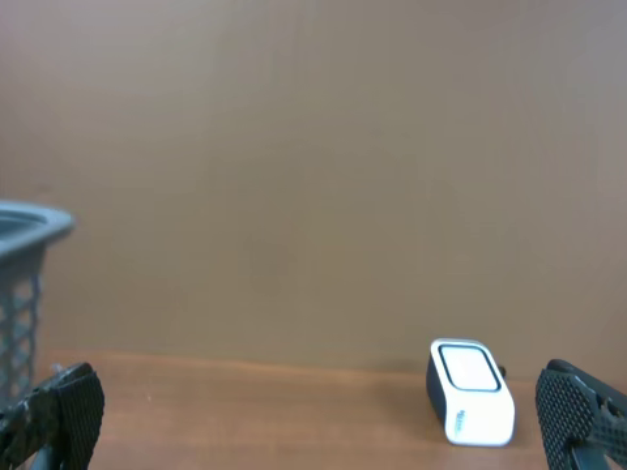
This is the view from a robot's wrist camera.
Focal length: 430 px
Depth difference? the spot at pixel <581, 47> vs. the spot at pixel <234, 447>. Measure in centimeters. No need to be exact.
8 centimetres
Depth difference? the spot at pixel <28, 260> vs. the spot at pixel <584, 385>. Measure in centimeters. No need to be exact.
20 centimetres
Depth difference? the spot at pixel <285, 55> vs. the spot at pixel <77, 383>. Measure in centimeters. No need to be exact.
50 centimetres
What is the Euclidean distance between the spot at pixel <234, 447> and the spot at pixel <584, 385>? Measure in centimeters. No need to be exact.
49 centimetres
